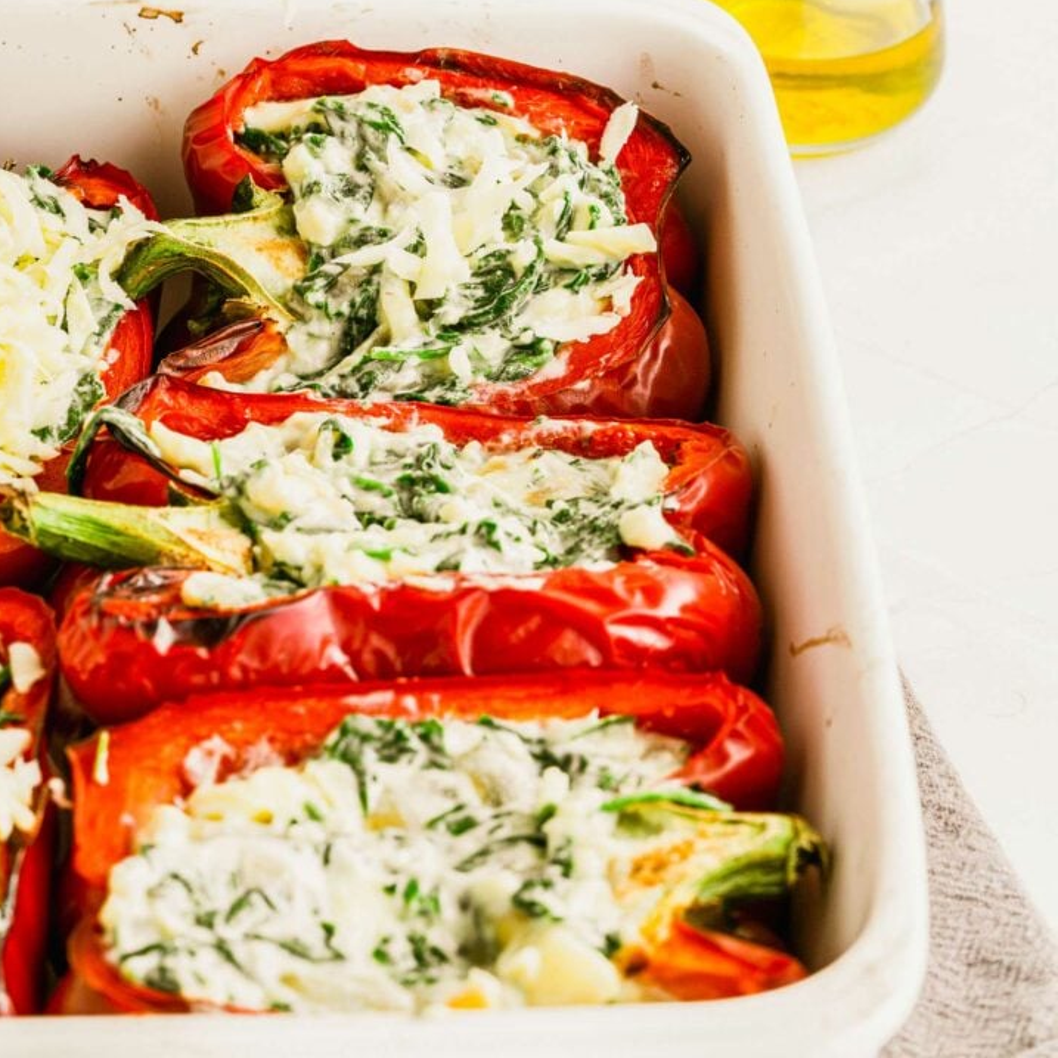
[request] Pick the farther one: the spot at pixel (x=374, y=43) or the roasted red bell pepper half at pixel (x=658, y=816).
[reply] spot at pixel (x=374, y=43)
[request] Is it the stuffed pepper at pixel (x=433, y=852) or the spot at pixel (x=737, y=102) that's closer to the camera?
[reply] stuffed pepper at pixel (x=433, y=852)
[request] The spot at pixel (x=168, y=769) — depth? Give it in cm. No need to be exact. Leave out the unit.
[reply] 53
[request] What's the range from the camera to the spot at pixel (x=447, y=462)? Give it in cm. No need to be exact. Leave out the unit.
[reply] 60
